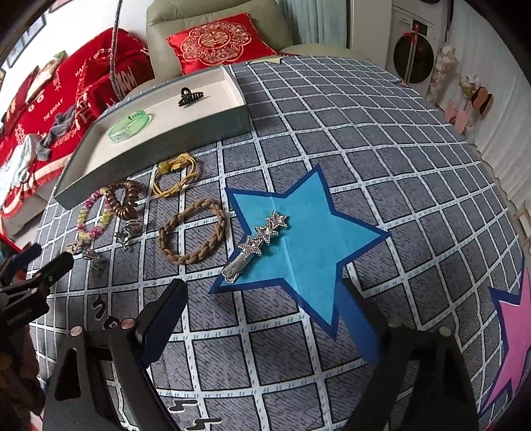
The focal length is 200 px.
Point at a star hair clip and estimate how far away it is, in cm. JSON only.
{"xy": [251, 247], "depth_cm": 13.8}
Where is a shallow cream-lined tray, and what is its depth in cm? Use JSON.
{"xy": [98, 169], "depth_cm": 17.5}
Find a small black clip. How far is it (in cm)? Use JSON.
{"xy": [189, 96], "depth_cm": 25.7}
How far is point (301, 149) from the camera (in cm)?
18.8
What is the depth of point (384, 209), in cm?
14.7
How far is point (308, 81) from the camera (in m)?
0.276
